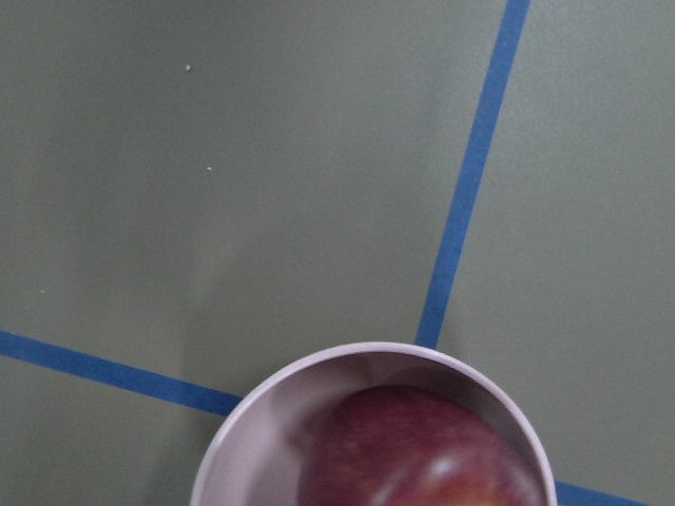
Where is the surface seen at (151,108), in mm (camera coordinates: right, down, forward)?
(-79, -62, 207)

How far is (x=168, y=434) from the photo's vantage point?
20.9cm

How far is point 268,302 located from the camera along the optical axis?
211 millimetres

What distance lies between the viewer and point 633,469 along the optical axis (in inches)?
8.68

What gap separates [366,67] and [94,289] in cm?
15.0

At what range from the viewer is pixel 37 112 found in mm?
205

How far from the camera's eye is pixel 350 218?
0.212m

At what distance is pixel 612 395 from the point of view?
0.719 ft

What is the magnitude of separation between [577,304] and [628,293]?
0.078 ft

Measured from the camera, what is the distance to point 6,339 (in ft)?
0.675

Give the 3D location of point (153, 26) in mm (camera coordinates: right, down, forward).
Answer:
(-78, -97, 207)

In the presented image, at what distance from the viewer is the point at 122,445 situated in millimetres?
208

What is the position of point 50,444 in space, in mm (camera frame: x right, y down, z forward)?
(-121, 80, 206)

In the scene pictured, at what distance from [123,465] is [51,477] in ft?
0.101

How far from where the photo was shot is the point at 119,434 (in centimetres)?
20.8

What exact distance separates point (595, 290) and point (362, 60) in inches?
5.69

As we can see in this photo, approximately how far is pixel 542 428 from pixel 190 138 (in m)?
0.200

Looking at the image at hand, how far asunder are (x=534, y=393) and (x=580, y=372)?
0.91 inches
